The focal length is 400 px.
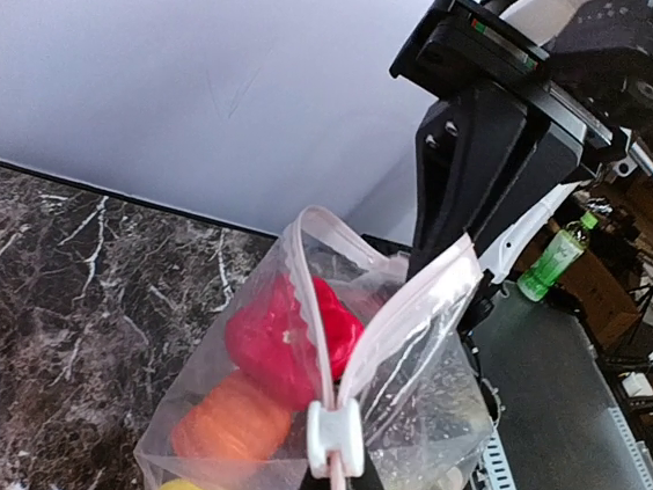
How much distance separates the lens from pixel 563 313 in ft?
2.522

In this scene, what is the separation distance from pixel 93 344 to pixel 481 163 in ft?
1.193

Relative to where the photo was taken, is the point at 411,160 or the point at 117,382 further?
the point at 411,160

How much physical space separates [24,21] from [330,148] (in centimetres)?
49.8

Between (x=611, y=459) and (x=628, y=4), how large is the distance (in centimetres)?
69.5

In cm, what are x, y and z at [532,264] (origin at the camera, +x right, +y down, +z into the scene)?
(42.8, 4.2, 75.3)

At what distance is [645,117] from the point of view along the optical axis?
8.4 cm

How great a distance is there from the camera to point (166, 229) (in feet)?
1.614

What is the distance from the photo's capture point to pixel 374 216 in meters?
0.665

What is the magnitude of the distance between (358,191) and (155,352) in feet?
1.311

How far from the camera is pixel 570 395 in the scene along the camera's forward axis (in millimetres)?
552

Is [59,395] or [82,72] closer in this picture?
[59,395]

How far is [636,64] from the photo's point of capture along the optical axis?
0.207ft

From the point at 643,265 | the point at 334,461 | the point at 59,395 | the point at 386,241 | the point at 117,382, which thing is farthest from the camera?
the point at 643,265

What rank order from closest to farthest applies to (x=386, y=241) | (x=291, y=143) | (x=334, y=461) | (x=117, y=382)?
1. (x=334, y=461)
2. (x=117, y=382)
3. (x=291, y=143)
4. (x=386, y=241)

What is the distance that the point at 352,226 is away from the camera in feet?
2.213

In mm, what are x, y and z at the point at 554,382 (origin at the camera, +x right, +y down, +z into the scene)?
(379, 232, 563)

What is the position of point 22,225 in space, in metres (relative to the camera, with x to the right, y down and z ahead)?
(-0.369, -0.022, 0.384)

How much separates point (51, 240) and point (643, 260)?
4295 millimetres

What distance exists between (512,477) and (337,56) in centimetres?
58.1

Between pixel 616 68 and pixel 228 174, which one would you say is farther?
pixel 228 174

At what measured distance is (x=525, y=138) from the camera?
0.136 metres

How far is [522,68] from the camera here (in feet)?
0.412
